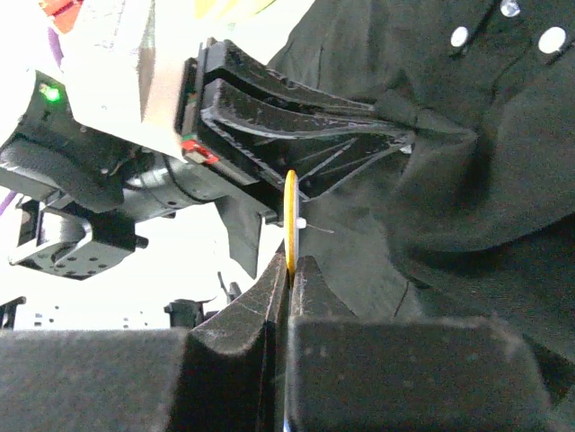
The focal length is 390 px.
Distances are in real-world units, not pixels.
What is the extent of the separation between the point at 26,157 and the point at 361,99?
0.738 feet

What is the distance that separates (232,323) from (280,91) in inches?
6.30

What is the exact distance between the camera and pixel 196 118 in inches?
7.49

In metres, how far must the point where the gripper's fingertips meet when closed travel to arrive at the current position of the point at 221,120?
0.08

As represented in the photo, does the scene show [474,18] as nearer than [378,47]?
Yes

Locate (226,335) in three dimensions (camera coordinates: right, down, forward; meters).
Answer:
(-0.011, 0.022, 0.074)

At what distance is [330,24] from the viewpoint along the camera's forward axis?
0.33m

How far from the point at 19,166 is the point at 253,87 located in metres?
0.13

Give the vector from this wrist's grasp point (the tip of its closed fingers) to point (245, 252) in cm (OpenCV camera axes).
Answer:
(-7.3, 4.4, 51.9)

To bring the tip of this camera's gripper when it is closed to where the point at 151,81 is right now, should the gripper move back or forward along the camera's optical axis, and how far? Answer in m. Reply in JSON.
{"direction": "forward", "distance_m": 0.042}

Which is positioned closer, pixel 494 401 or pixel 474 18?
pixel 494 401

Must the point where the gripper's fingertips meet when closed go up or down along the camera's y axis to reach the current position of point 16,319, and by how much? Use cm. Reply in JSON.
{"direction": "down", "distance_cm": 9.8}

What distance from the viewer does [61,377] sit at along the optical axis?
32 mm

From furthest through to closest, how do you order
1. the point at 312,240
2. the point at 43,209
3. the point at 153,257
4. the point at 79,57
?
the point at 153,257 → the point at 312,240 → the point at 43,209 → the point at 79,57

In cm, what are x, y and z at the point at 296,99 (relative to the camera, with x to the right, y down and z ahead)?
(0.6, -6.4, 21.5)

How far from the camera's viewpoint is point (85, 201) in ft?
0.79

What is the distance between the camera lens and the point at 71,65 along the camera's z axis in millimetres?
157

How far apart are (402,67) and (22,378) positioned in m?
0.29

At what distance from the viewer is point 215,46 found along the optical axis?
20.8cm

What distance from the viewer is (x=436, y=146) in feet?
0.67

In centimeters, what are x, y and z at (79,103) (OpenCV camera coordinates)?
(-9.0, -4.9, 17.4)

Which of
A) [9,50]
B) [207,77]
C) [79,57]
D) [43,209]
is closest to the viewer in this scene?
[79,57]

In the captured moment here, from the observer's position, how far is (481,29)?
0.695ft

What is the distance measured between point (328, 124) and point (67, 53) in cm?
12.3

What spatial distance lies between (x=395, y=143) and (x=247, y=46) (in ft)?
1.75

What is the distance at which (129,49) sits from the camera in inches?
5.90

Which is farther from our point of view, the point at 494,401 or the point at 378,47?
the point at 378,47
